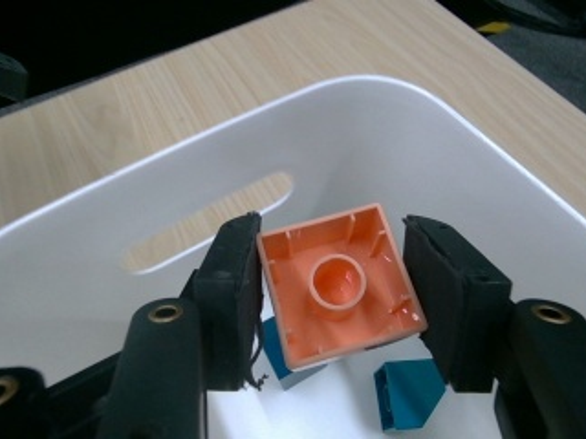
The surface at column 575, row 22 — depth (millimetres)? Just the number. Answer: 1306
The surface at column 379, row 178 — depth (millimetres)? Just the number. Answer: 188
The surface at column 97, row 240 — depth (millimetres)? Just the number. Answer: 146
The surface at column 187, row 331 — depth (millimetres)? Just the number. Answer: 63
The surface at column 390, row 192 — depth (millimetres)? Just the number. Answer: 189
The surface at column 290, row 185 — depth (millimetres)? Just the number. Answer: 307
